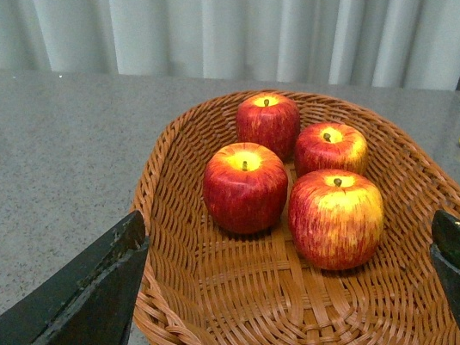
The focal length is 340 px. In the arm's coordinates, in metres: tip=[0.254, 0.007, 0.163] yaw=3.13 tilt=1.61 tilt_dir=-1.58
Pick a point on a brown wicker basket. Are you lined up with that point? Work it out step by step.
Brown wicker basket: at (216, 288)
Spot straight below the gripper: below the image
Offset right in the image ≈ -0.028 m
Offset up in the image ≈ 0.085 m
Image right, in the arm's axes = (cos(yaw), sin(yaw)) = (cos(3.13), sin(3.13)) = (-1.000, 0.012)
Image up, in the arm's axes = (-sin(yaw), cos(yaw)) = (-0.012, -1.000)
Move = offset right × image right + offset up × image up = -0.028 × (-1.000, 0.012) + 0.085 × (-0.012, -1.000) = (0.027, -0.085) m
Target = tip + move = (0.254, 0.007) + (0.027, -0.085) = (0.281, -0.078) m
Length of the move = √(0.027² + (-0.085)²) = 0.089 m
Lined up (within 0.02 m)? 0.089 ≥ 0.02, so no
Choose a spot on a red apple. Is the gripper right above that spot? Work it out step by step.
Red apple: at (325, 144)
Spot straight below the gripper: below the image
Offset right in the image ≈ 0.060 m
Offset up in the image ≈ 0.190 m
Image right, in the arm's axes = (cos(yaw), sin(yaw)) = (cos(3.13), sin(3.13)) = (-1.000, 0.012)
Image up, in the arm's axes = (-sin(yaw), cos(yaw)) = (-0.012, -1.000)
Move = offset right × image right + offset up × image up = 0.060 × (-1.000, 0.012) + 0.190 × (-0.012, -1.000) = (-0.062, -0.189) m
Target = tip + move = (0.254, 0.007) + (-0.062, -0.189) = (0.192, -0.182) m
Length of the move = √((-0.062)² + (-0.189)²) = 0.199 m
Lined up (within 0.02 m)? 0.199 ≥ 0.02, so no
